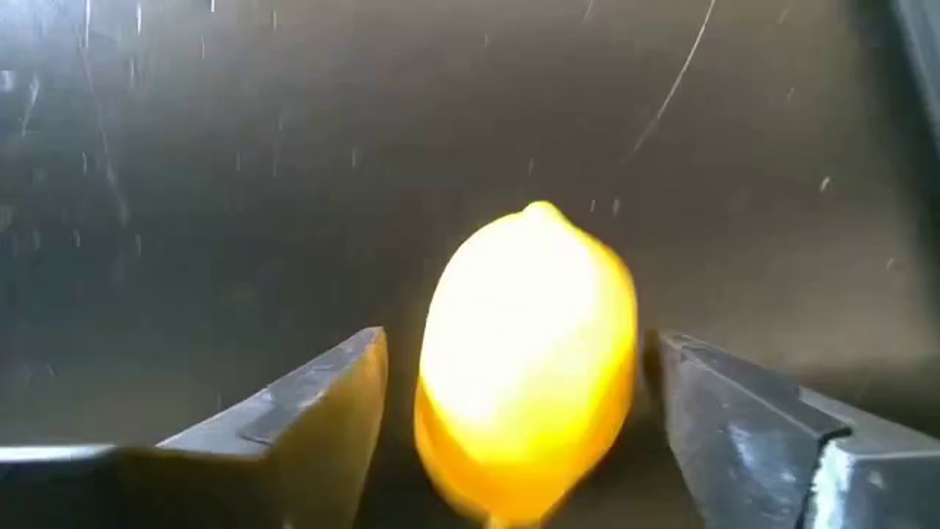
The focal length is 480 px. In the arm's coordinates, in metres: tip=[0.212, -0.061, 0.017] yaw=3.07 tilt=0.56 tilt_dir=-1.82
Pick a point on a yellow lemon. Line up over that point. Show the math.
Yellow lemon: at (525, 360)
Where the gripper would land: (525, 345)
Gap right in the image ≈ -0.003 m
Gap up in the image ≈ -0.003 m
Image right, in the arm's axes = (cos(yaw), sin(yaw)) = (cos(3.07), sin(3.07)) = (-0.997, 0.072)
Image up, in the arm's axes = (-sin(yaw), cos(yaw)) = (-0.072, -0.997)
Move = gap right · image right + gap up · image up = -0.003 · (-0.997, 0.072) + (-0.003) · (-0.072, -0.997) = (0.003, 0.003) m
New position = tip + move = (0.212, -0.061) + (0.003, 0.003) = (0.215, -0.058) m
Distance to move = √(0.003² + 0.003²) = 0.004 m
Lined up before moving (within 0.02 m)? 0.004 < 0.02, so yes
